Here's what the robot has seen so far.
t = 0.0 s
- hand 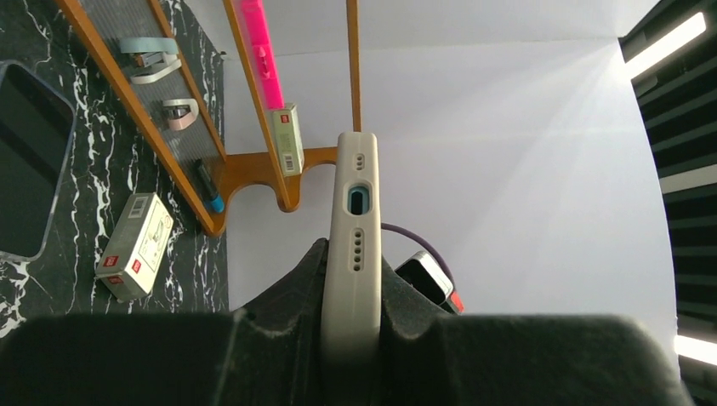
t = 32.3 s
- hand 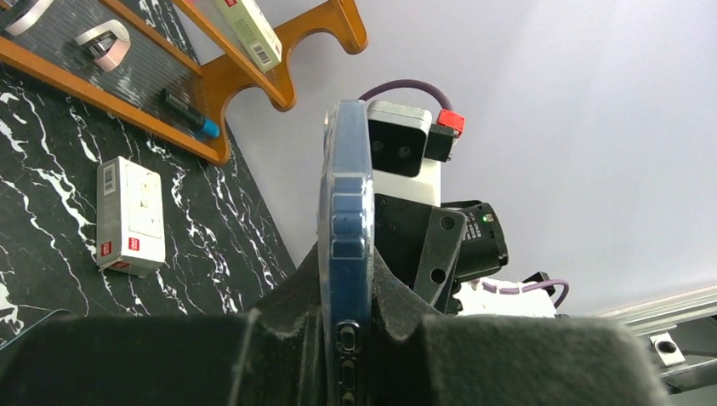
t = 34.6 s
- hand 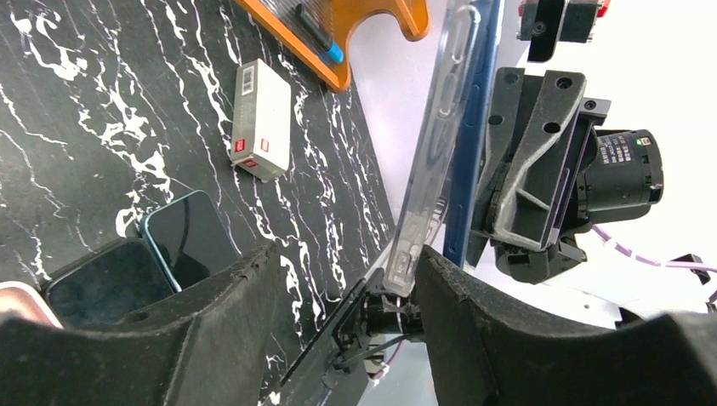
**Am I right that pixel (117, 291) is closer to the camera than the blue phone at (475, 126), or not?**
No.

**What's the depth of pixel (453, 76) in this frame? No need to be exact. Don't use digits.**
Four inches.

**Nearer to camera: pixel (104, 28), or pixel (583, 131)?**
Pixel (583, 131).

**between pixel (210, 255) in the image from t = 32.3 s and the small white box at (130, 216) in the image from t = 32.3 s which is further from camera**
Pixel (210, 255) in the image from t = 32.3 s.

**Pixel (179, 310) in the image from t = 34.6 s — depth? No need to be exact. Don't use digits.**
Three inches.

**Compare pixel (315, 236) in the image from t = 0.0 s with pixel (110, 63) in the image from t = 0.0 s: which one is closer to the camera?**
Pixel (110, 63) in the image from t = 0.0 s.

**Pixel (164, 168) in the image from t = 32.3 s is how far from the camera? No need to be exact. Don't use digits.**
Nineteen inches.

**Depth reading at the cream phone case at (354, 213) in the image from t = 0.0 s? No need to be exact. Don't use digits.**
Three inches.

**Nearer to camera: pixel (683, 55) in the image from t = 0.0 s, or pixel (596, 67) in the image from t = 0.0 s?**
Pixel (596, 67) in the image from t = 0.0 s.

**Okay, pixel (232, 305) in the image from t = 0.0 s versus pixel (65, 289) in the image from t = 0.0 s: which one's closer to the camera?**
Pixel (65, 289) in the image from t = 0.0 s.

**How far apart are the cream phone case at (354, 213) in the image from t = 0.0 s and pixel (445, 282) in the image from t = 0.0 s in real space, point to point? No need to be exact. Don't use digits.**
Nine inches.

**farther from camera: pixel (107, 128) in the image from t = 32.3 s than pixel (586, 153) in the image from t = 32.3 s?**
No.

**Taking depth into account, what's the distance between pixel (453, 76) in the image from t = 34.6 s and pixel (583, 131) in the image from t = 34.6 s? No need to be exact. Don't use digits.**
Six inches.

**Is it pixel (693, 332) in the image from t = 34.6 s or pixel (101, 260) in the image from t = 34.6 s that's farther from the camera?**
Pixel (101, 260) in the image from t = 34.6 s.

